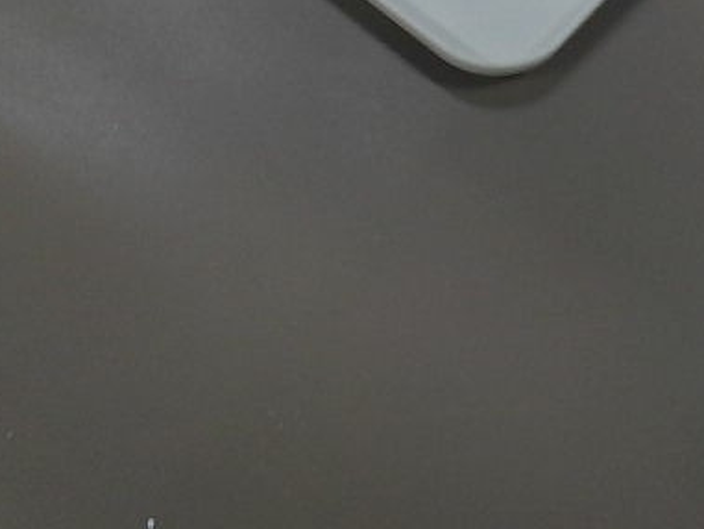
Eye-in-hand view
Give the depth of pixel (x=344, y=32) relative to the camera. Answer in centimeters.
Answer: Approximately 36.5 cm
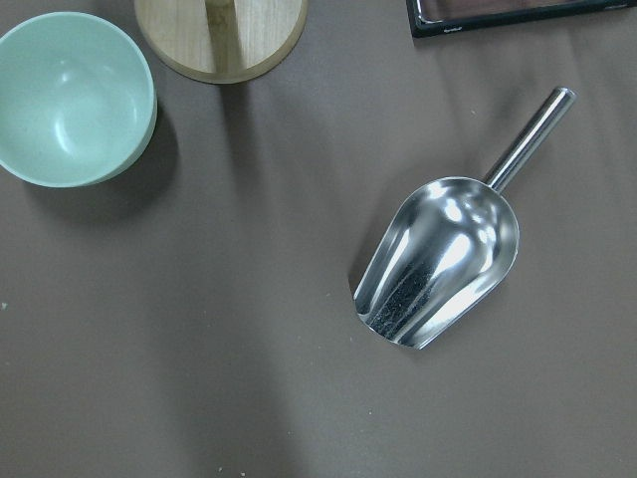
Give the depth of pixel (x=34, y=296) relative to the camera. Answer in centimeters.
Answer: Approximately 39.0 cm
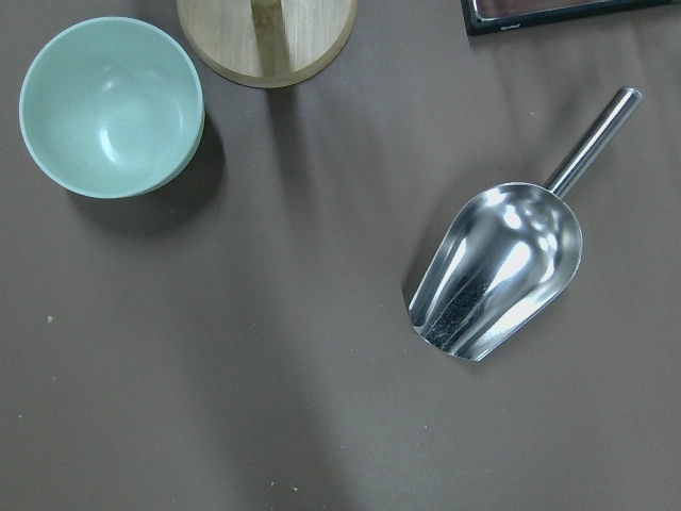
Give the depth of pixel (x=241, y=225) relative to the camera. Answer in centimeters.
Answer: Approximately 41.0 cm
